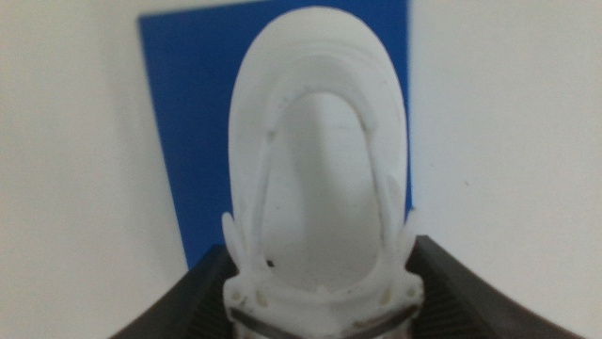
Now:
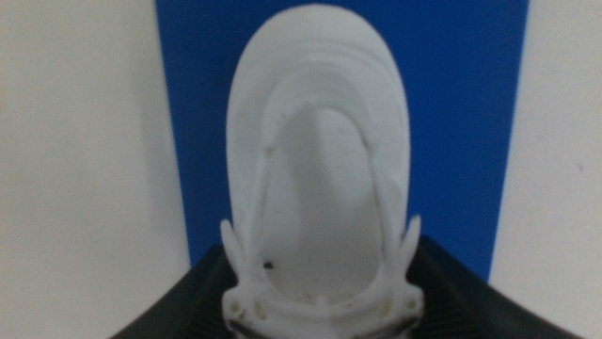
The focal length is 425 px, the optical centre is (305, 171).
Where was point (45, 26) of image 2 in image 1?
[71, 113]
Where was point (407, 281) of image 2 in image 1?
on the gripper
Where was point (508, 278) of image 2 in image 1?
hidden
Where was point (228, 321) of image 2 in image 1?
on the gripper
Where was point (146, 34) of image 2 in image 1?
[147, 110]
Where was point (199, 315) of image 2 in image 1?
on the gripper
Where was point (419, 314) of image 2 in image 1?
on the gripper
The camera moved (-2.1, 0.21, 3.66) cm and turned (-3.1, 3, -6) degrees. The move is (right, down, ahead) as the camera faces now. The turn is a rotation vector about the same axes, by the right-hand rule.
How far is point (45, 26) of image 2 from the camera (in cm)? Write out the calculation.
Match in image 1: (71, 113)
Lens distortion: small
Corrected for the turn = (71, 113) rotated by (3.1, -3, 6) degrees = (47, 61)
Disparity in y = 61 - 26 = 35 px
Pixels from centre = 61 - 171 = -110 px
Depth = (focal length * move down - pixels from centre * move ahead) / disparity = (425 * 0.21 - (-110) * 3.66) / 35 = (89.25 - (-402.6)) / 35 = 491.85 / 35 = 14.1 cm
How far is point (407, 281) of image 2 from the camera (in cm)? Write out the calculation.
Match in image 1: it moves with the camera, so can't triangulate
Depth: about 11.2 cm
